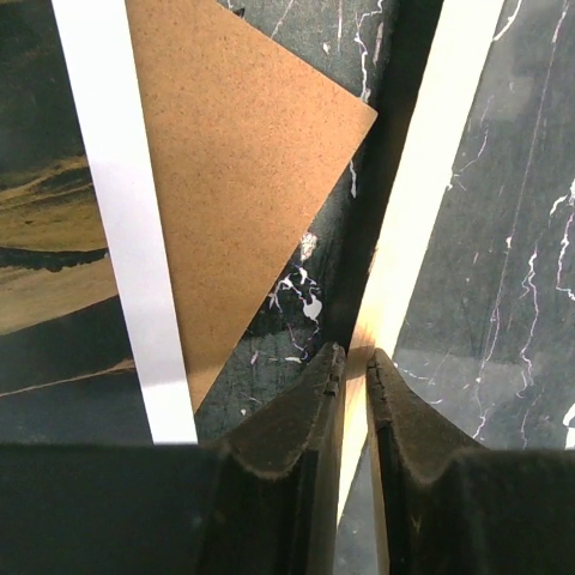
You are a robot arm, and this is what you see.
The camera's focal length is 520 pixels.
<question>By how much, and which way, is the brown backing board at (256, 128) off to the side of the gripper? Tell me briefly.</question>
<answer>It comes to 2.2 cm to the left.</answer>
